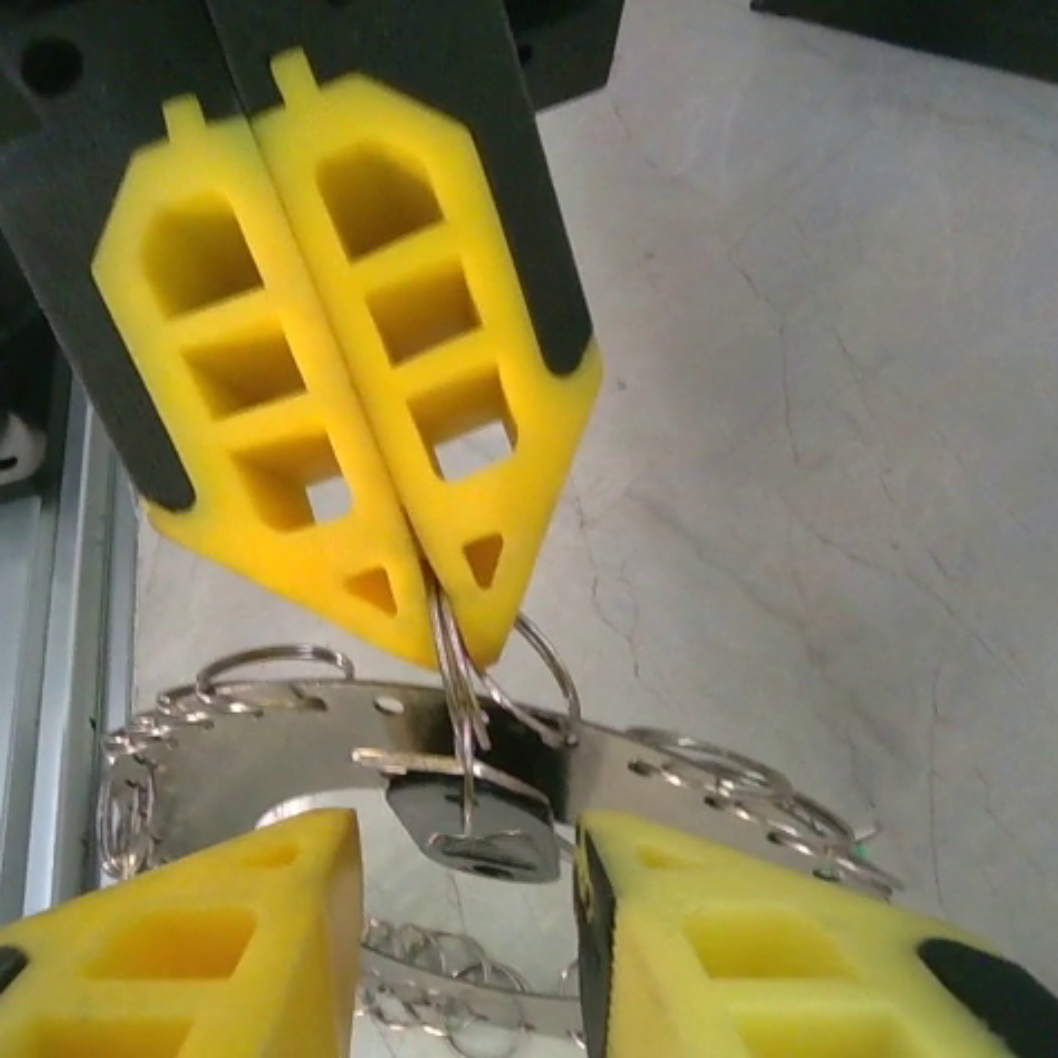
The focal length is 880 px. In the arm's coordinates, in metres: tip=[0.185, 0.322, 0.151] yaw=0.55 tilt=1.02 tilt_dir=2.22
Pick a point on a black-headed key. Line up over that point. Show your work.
Black-headed key: pixel (476, 831)
Going straight down, the gripper lands at: (565, 971)
Offset right in the image ≈ -0.004 m
Offset up in the image ≈ 0.009 m
Image right, in the arm's axes = (cos(yaw), sin(yaw)) = (cos(0.55), sin(0.55)) = (0.853, 0.523)
Image up, in the arm's axes = (-sin(yaw), cos(yaw)) = (-0.523, 0.853)
Move = offset right × image right + offset up × image up = -0.004 × (0.853, 0.523) + 0.009 × (-0.523, 0.853) = (-0.008, 0.006) m
New position = tip + move = (0.185, 0.322) + (-0.008, 0.006) = (0.177, 0.328) m
Length of the move = √((-0.008)² + 0.006²) = 0.010 m
Lined up to begin with (within 0.02 m)? 0.010 < 0.02, so yes
